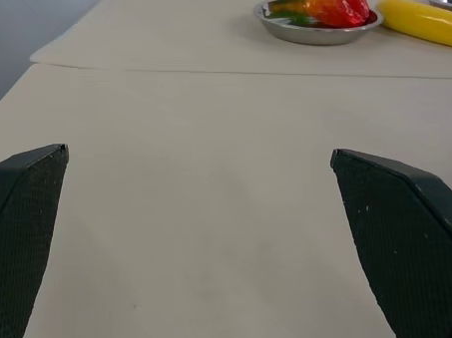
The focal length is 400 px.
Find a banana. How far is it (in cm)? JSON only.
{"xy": [436, 23], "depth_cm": 42.8}
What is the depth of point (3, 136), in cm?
29.3
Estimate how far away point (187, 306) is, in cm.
16.1
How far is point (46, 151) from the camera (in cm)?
9.5
